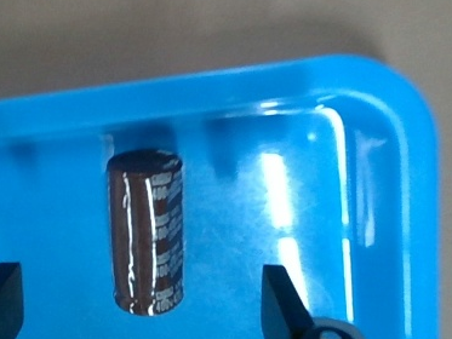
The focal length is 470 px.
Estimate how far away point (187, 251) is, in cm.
21.0
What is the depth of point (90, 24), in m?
0.189
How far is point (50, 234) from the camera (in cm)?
21.1
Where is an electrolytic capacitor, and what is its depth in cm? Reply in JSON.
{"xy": [146, 233], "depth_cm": 17.6}
